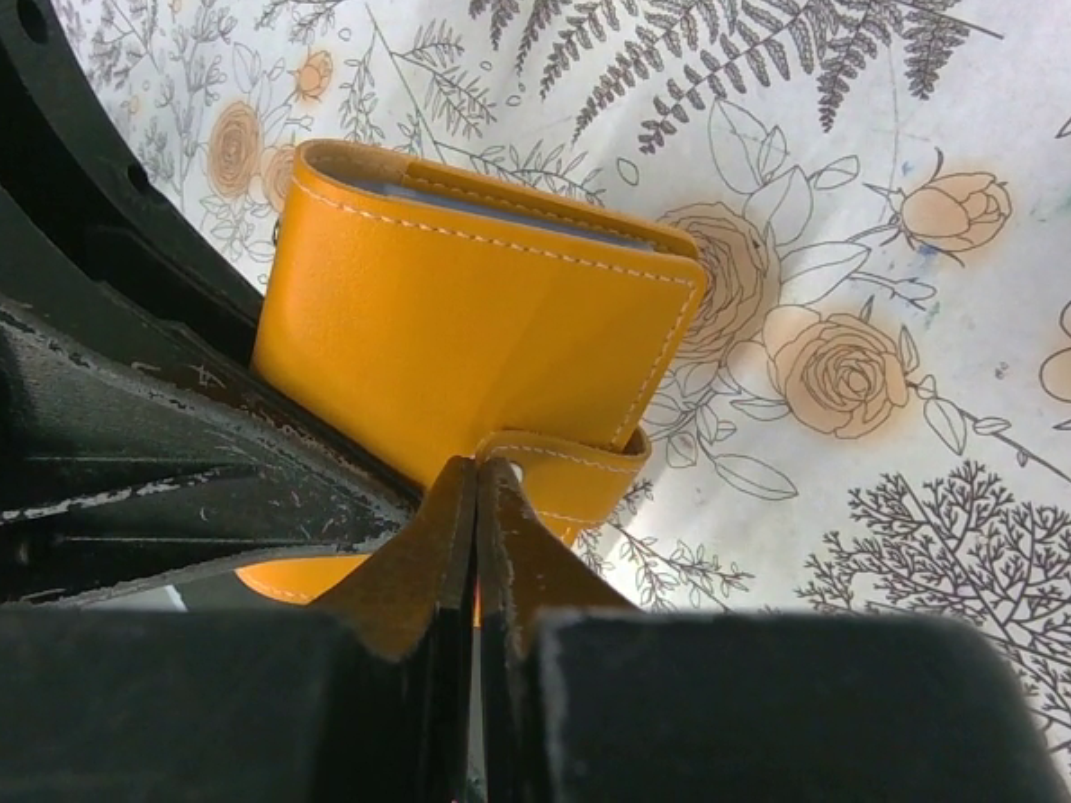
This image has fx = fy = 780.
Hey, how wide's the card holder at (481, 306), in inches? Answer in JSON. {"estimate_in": 3}
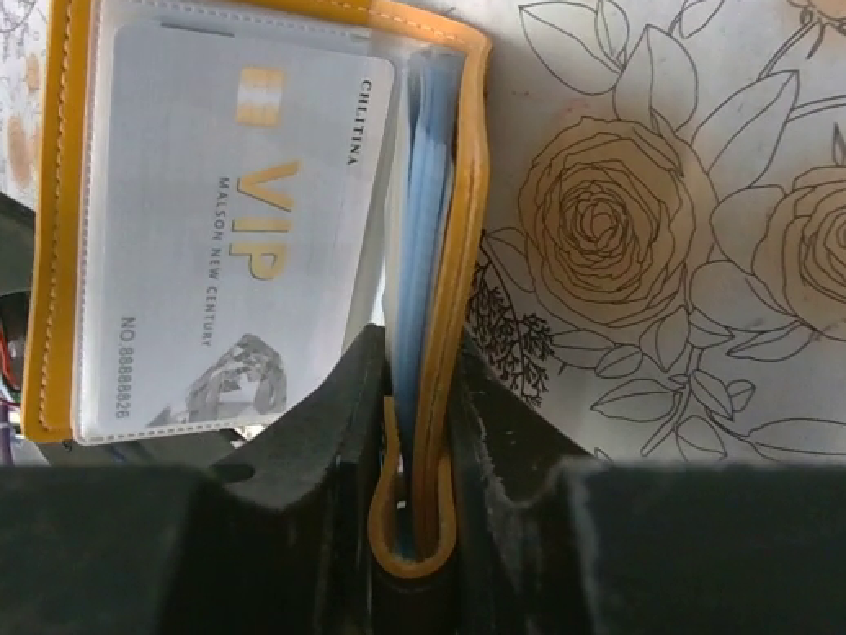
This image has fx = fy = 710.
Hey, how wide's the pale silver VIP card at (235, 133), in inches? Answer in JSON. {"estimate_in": 2}
